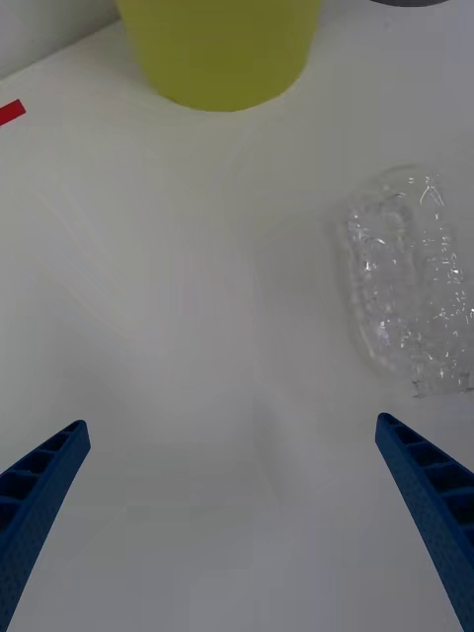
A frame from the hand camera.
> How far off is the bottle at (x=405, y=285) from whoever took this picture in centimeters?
27.3
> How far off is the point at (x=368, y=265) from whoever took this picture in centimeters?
28.1
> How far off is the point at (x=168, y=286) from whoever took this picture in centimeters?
28.7
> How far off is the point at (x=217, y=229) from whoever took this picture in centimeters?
29.9
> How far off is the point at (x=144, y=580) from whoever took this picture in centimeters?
23.1
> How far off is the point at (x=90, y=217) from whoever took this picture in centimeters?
30.8
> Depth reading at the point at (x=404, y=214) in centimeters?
29.1
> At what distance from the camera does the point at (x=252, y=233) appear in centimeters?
29.6
